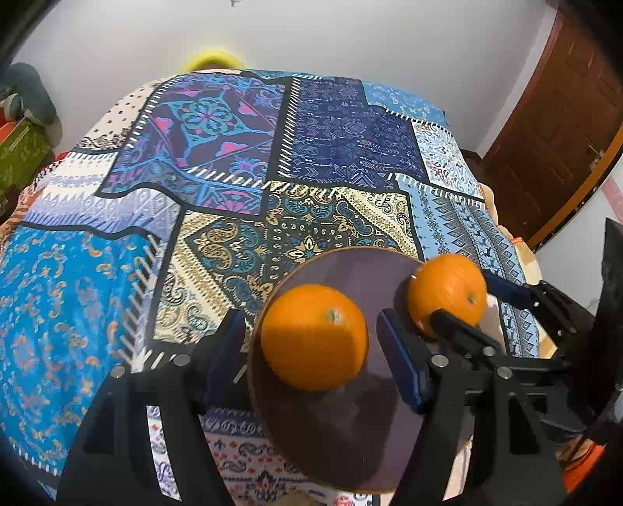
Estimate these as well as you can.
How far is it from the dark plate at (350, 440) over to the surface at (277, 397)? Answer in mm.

58

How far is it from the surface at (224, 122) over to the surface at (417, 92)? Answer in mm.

1370

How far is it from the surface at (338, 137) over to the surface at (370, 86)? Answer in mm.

182

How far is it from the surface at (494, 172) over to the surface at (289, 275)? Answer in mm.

2168

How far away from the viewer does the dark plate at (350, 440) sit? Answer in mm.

119

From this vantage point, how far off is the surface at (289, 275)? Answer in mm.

169

